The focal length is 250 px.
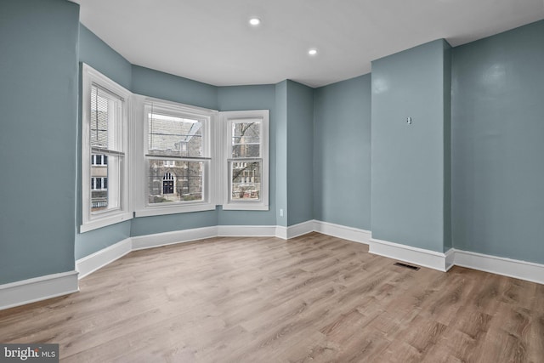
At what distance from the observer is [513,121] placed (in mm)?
2936

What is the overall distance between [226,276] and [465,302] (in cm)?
243

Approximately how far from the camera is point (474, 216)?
3.20m

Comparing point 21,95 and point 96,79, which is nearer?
point 21,95

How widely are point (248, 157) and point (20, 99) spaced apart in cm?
313

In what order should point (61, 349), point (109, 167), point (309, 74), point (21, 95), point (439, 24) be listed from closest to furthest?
1. point (61, 349)
2. point (21, 95)
3. point (439, 24)
4. point (109, 167)
5. point (309, 74)

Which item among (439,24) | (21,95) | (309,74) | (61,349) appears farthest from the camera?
(309,74)

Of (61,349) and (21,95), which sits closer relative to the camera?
(61,349)

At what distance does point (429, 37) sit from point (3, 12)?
174 inches

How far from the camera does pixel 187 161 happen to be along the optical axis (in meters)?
4.48

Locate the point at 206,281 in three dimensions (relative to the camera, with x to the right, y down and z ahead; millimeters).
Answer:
(-727, 1121, 2789)

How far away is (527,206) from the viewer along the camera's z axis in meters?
2.85

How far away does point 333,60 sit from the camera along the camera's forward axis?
12.5 feet

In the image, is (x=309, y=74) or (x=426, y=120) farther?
(x=309, y=74)

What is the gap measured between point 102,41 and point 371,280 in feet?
14.4

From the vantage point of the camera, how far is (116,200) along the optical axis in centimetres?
366

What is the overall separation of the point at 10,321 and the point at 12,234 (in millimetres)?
724

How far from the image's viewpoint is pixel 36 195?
2336mm

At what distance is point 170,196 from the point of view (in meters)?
4.31

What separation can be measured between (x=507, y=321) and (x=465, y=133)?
7.28 ft

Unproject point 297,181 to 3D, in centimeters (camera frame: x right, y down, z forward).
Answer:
(49, 0, 483)

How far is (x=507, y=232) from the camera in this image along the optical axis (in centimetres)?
296

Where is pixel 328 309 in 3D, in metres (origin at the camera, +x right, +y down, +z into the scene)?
(0.50, 1.14, 2.21)
